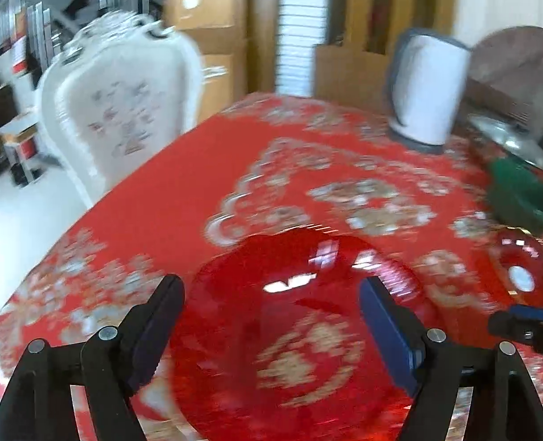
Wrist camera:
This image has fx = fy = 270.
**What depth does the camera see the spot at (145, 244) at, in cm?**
The camera is 27.3 cm from the spot at (145, 244).

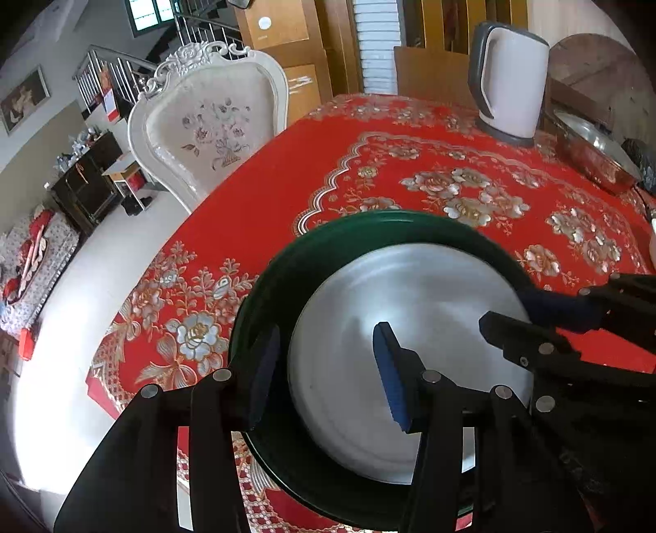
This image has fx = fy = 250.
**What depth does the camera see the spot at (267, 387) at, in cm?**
The camera is 8.7 cm from the spot at (267, 387).

